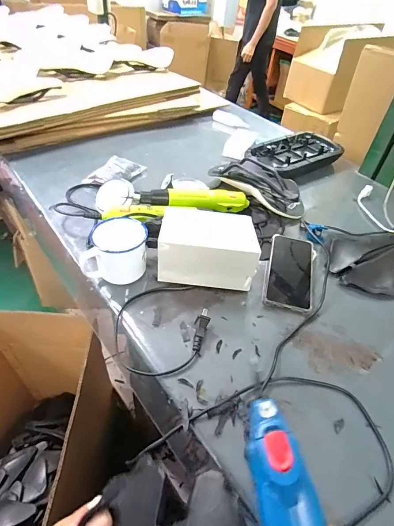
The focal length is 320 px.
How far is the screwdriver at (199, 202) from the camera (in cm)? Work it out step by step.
Edges: (135, 194), (249, 204)
Actual size across the line of sight ≈ 23.7 cm
Size in pixels = √((249 − 135)² + (204 − 194)²) = 114 px
Distance = focal length × actual size ÷ size in pixels = 320 × 23.7 ÷ 114 = 66.5 cm
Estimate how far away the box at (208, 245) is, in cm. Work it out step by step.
Edges: (157, 249), (260, 249)
Actual size across the line of sight ≈ 17.4 cm
Size in pixels = 260 − 157 = 103 px
Distance = focal length × actual size ÷ size in pixels = 320 × 17.4 ÷ 103 = 54.1 cm
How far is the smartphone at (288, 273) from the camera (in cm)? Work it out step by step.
Edges: (289, 237), (290, 310)
Actual size across the line of sight ≈ 13.1 cm
Size in pixels = √((290 − 289)² + (310 − 237)²) = 73 px
Distance = focal length × actual size ÷ size in pixels = 320 × 13.1 ÷ 73 = 57.4 cm
